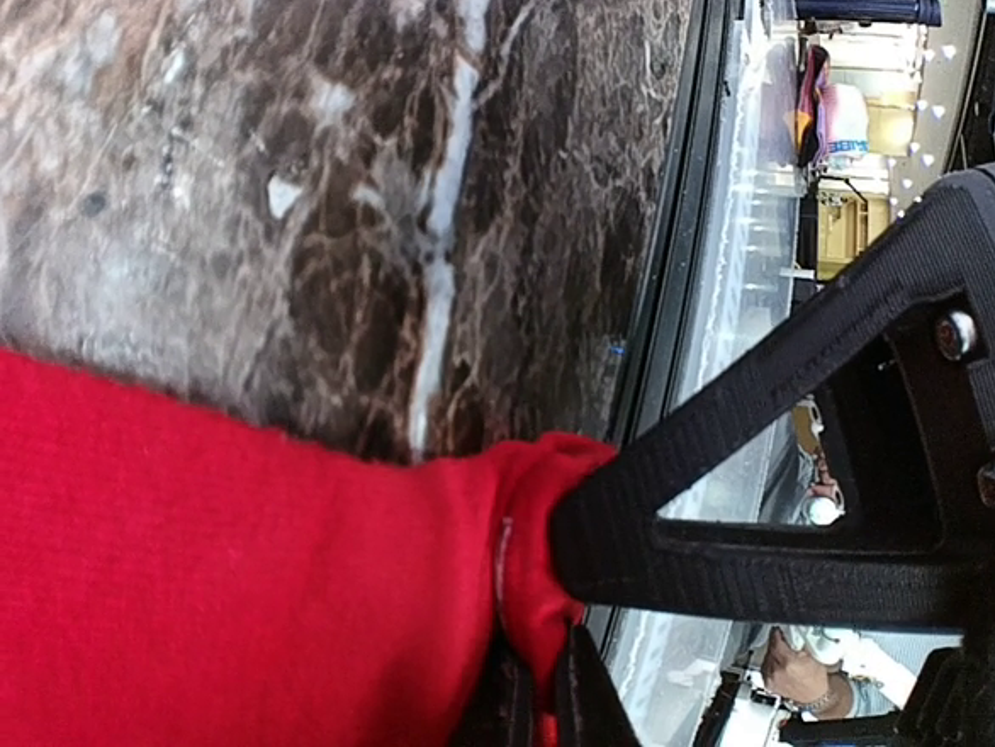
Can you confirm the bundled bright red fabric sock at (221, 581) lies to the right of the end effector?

no

